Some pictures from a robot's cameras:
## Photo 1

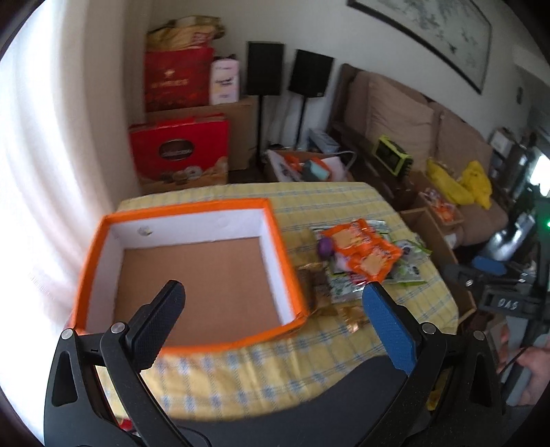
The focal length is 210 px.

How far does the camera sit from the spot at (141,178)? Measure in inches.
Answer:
23.0 in
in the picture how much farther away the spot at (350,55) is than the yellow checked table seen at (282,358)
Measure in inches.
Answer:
24.6 in
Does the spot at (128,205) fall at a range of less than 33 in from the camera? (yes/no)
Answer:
yes
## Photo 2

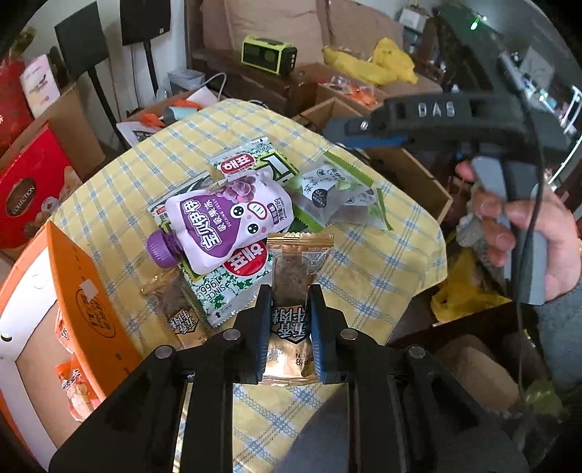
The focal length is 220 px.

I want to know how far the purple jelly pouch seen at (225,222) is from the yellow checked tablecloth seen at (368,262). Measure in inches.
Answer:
5.2 in
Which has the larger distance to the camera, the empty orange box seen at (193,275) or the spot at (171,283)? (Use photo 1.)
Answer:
the empty orange box seen at (193,275)
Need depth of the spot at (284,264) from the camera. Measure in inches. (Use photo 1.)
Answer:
8.5 in
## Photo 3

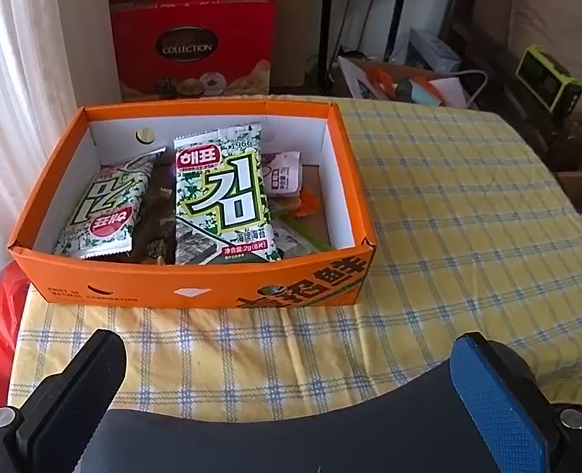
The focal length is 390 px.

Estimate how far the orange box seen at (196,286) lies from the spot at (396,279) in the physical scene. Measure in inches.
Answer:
6.5 in
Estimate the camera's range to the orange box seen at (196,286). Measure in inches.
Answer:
9.5 in
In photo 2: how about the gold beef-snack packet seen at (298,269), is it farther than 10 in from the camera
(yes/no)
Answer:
no
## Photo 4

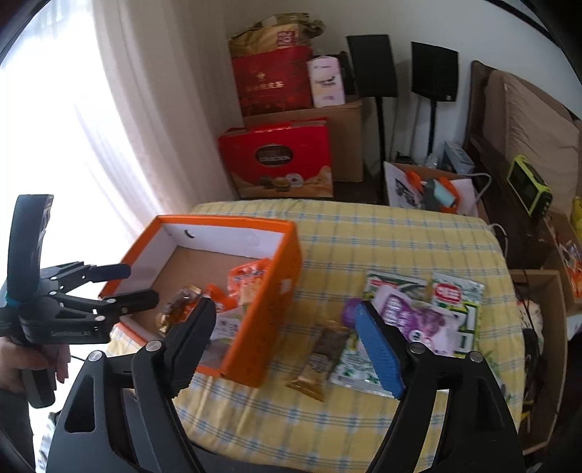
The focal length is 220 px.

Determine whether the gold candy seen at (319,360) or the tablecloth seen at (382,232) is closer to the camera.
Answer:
the gold candy
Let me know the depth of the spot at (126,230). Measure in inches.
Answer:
17.4 in
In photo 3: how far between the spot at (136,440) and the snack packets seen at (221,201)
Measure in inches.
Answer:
7.1 in
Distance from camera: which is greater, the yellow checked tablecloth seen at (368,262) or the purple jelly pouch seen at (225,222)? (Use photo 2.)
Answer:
the yellow checked tablecloth
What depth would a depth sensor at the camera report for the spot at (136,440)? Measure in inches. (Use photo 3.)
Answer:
7.3 in
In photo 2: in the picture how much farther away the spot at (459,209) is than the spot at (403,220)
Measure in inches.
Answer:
25.2 in
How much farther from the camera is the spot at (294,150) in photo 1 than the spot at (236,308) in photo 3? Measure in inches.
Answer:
31.5 in
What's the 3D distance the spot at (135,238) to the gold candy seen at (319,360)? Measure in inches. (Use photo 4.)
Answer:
20.0 in
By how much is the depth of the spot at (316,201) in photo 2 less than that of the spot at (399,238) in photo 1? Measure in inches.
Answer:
7.4 in
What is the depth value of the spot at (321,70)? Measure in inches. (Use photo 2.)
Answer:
29.4 in
